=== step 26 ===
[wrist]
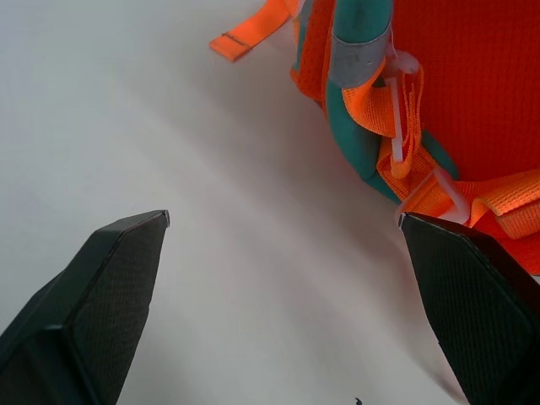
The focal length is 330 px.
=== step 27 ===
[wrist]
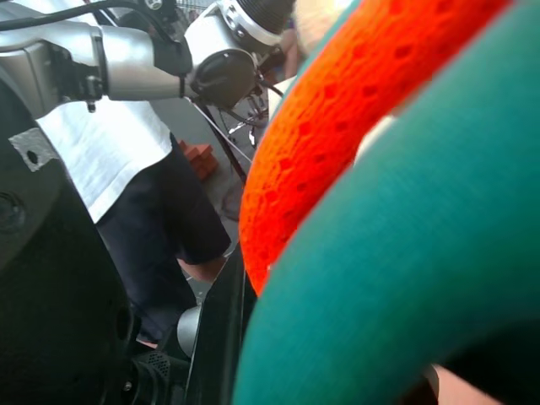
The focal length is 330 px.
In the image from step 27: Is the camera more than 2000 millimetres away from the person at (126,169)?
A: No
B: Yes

A

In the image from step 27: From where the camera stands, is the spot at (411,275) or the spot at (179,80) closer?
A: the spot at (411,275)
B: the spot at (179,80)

A

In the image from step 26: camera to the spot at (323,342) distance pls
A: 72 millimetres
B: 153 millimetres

B

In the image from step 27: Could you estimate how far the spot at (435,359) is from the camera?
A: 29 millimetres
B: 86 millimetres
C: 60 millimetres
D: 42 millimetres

C

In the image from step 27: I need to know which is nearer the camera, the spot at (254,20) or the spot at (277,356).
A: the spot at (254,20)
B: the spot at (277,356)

B

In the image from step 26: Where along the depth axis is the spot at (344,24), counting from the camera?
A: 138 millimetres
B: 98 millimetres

B

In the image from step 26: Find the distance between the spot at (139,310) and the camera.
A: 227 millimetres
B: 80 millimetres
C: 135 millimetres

B

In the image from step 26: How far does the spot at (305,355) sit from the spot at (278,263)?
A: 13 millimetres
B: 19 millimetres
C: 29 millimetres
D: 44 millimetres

D

